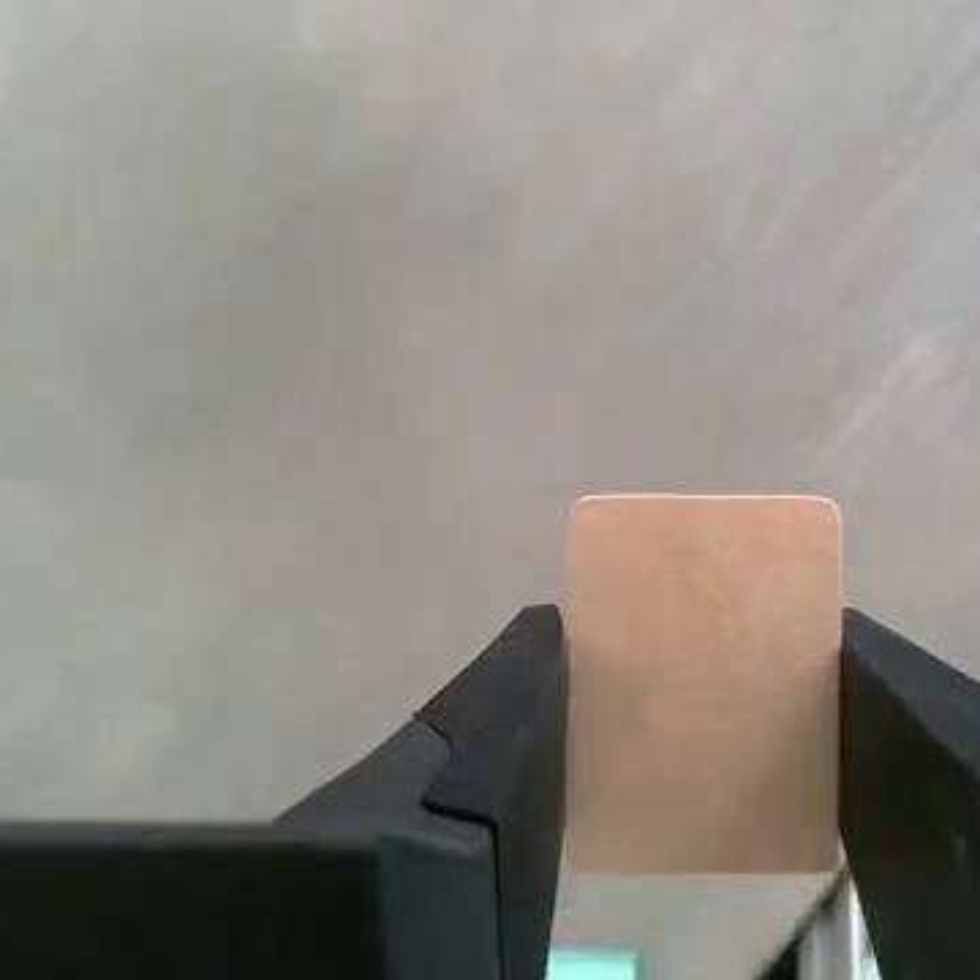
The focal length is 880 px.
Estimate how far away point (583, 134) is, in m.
0.132
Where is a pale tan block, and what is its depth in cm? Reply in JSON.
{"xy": [700, 573], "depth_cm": 9.3}
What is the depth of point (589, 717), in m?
0.092
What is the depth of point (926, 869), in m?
0.072
